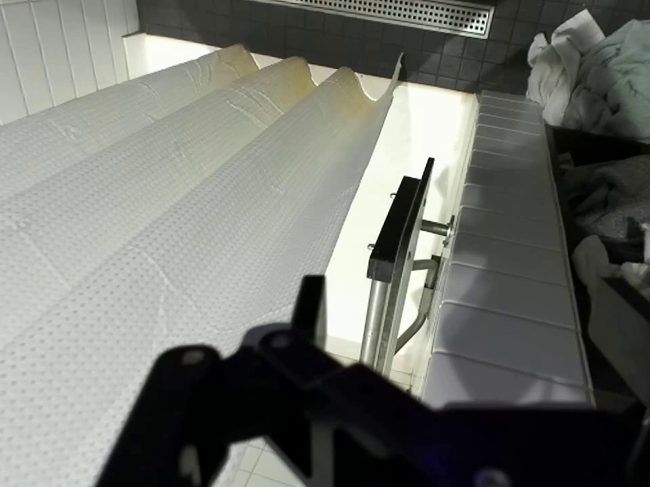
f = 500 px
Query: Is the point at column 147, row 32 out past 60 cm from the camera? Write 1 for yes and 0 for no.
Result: 1
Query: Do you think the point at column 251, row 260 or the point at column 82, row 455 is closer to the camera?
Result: the point at column 82, row 455
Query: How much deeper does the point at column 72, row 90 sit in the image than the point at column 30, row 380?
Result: That's about 85.7 cm.
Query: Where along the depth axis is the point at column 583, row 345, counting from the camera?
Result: Approximately 46.5 cm.
